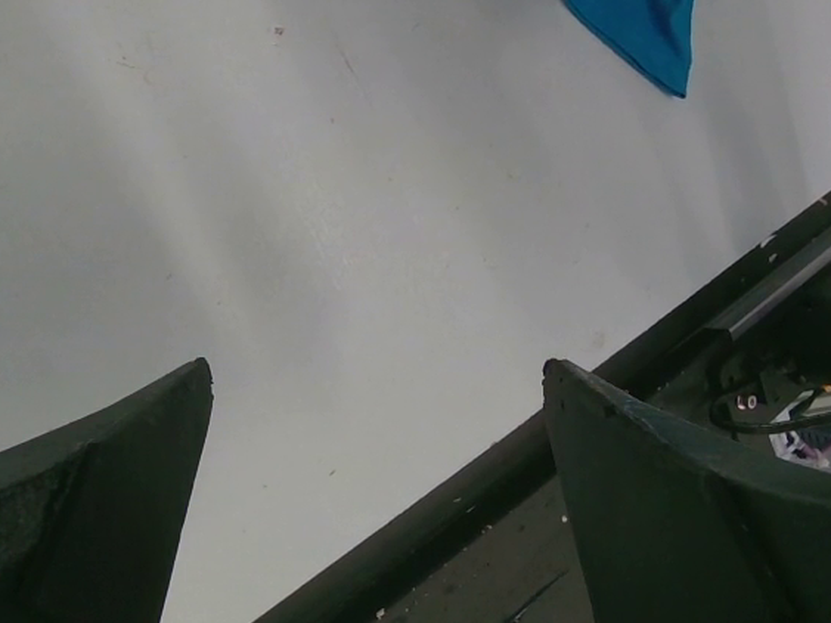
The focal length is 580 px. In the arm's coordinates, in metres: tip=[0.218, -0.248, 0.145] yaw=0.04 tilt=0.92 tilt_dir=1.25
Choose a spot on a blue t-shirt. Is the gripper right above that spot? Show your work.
Blue t-shirt: pixel (635, 14)
Spot straight below the gripper: (257, 333)
Gap right in the picture ~ 0.235 m
Gap up in the picture ~ 0.187 m
Picture right, in the arm's axes = (cos(yaw), sin(yaw)) = (cos(0.04), sin(0.04)) = (0.999, 0.040)
Picture up, in the arm's axes = (-sin(yaw), cos(yaw)) = (-0.040, 0.999)
Move = gap right * picture right + gap up * picture up = 0.235 * (0.999, 0.040) + 0.187 * (-0.040, 0.999) = (0.227, 0.196) m
Target = tip + move = (0.218, -0.248) + (0.227, 0.196) = (0.445, -0.052) m
Length of the move = sqrt(0.227**2 + 0.196**2) = 0.300 m
Lined up (within 0.02 m)? 0.300 >= 0.02, so no
